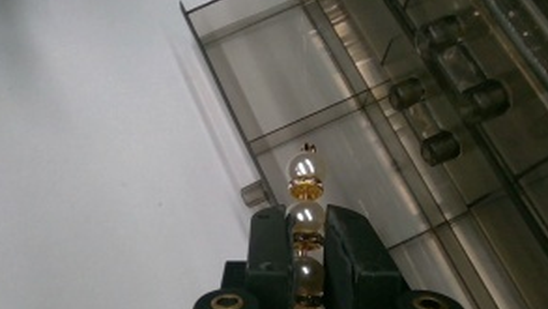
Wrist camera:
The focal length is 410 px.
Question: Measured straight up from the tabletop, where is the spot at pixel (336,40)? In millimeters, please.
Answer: 0 mm.

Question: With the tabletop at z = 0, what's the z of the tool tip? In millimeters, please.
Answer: 84 mm.

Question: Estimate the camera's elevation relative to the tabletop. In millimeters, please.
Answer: 194 mm.

